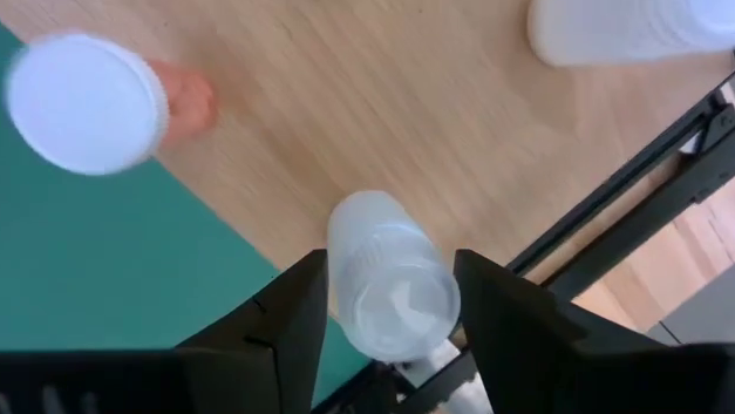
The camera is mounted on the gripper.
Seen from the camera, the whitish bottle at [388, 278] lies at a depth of 92 millimeters.
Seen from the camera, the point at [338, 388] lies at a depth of 331 millimeters.
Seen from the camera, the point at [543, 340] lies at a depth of 67 millimeters.
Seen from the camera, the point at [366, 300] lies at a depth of 92 millimeters.
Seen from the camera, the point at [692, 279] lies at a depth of 364 millimeters.
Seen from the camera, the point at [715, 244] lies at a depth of 359 millimeters.
